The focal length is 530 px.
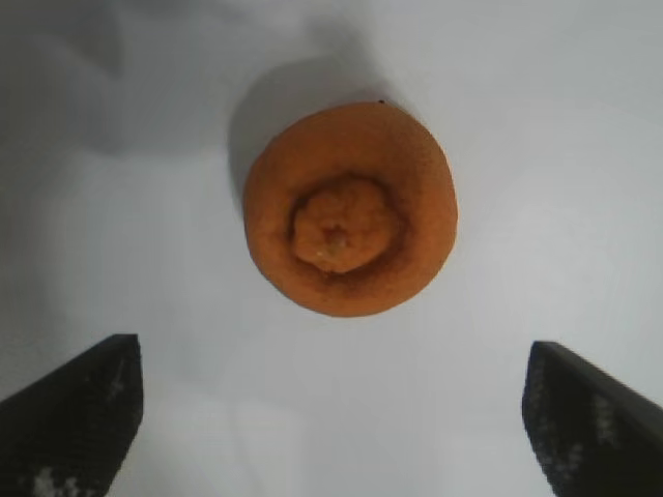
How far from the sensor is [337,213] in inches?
6.58

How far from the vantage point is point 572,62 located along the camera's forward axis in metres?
0.21

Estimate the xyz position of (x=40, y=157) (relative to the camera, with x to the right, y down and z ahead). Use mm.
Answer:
(-133, -36, 242)

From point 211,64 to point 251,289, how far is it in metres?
0.10

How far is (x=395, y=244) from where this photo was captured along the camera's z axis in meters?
0.18

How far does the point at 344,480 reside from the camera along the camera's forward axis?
27.5cm

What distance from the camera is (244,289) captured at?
25.1 centimetres

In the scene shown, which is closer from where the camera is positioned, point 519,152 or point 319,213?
point 319,213

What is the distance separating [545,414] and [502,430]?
16.1 cm

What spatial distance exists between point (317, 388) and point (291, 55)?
15.6 cm

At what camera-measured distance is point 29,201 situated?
24.9 cm

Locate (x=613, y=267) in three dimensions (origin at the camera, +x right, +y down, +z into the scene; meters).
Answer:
(0.121, 0.013, 0.233)

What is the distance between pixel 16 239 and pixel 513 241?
23.0cm

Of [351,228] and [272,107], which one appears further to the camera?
[272,107]

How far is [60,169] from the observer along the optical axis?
24.3 cm

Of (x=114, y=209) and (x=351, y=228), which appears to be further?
(x=114, y=209)

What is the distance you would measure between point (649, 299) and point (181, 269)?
21.1 cm

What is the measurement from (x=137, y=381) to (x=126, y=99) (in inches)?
6.05

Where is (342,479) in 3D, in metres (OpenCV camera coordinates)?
(0.004, 0.125, 0.275)

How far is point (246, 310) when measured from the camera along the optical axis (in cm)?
25.3

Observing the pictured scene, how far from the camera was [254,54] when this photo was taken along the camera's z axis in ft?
0.73
